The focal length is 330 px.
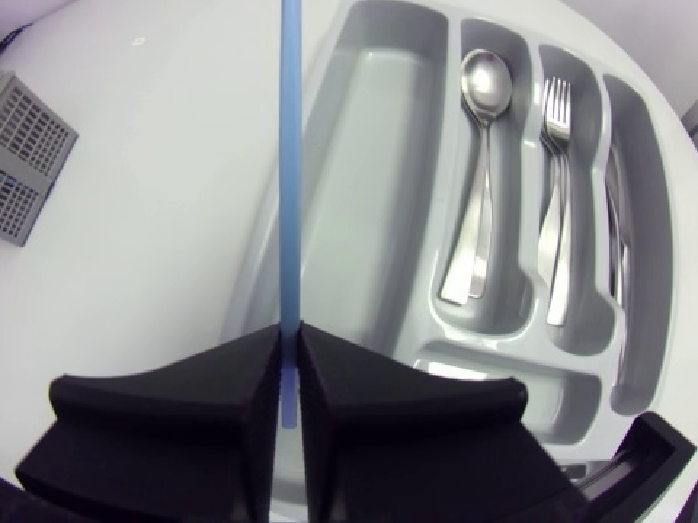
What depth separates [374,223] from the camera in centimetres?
21.0

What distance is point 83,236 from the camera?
217 millimetres

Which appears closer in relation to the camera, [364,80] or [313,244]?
[313,244]

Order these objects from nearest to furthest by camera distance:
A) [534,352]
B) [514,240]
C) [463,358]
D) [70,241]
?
[534,352] < [463,358] < [514,240] < [70,241]

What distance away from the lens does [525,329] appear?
147 mm

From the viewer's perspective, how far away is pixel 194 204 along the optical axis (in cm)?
22.0

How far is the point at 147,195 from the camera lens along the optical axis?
0.734 ft

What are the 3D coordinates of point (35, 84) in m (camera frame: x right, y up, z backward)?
(-0.501, 0.293, -0.295)

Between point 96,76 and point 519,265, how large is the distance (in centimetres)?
48.1

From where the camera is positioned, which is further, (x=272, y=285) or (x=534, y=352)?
(x=272, y=285)

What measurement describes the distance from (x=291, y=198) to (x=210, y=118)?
0.690 ft

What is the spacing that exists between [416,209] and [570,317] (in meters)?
0.13

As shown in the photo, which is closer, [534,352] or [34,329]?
[534,352]

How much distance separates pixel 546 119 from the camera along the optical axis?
21.3cm

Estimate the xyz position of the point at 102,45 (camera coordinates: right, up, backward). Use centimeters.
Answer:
(-33.7, 31.1, -29.5)

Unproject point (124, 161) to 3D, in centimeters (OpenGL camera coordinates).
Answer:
(-19.6, 8.8, -23.4)

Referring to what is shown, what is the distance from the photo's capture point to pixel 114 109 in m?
0.25

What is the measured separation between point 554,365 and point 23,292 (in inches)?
16.78

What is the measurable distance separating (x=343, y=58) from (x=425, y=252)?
0.15 meters

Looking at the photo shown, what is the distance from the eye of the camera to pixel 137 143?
23.8 cm

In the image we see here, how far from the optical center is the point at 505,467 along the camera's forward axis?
0.04 m

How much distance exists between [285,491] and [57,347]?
0.22 metres

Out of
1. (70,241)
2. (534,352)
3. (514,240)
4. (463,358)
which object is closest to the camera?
(534,352)
